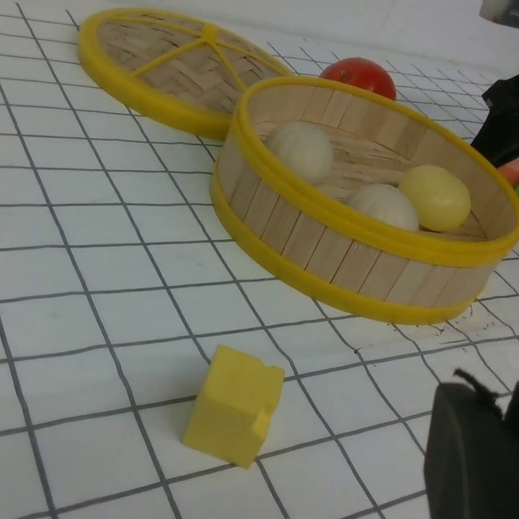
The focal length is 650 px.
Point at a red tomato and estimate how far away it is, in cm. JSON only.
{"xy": [356, 71], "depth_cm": 58.0}
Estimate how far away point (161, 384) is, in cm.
32.2
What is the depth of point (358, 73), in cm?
57.9
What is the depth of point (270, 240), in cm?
41.6
